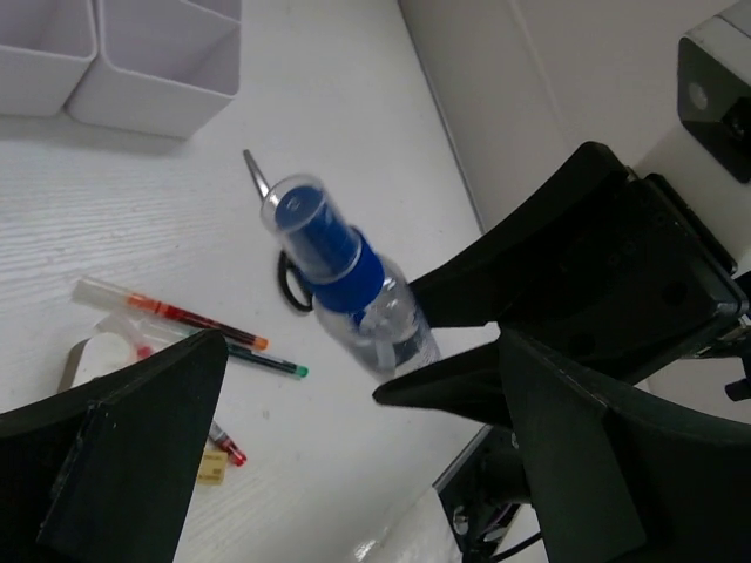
Prompt: How far is the yellow eraser at pixel (212, 468) from my fingertips?
(1) 34.2 centimetres
(2) 22.4 centimetres
Response: 2

